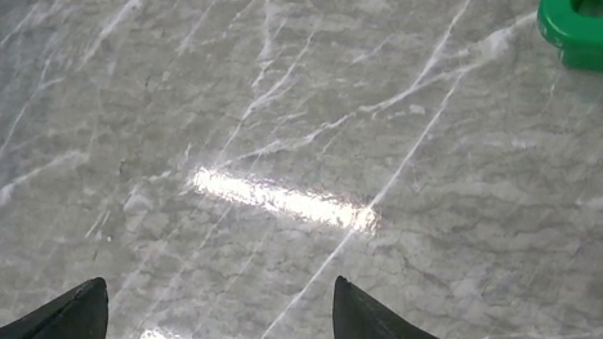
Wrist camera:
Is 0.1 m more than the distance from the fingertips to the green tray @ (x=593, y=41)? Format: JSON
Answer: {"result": false}
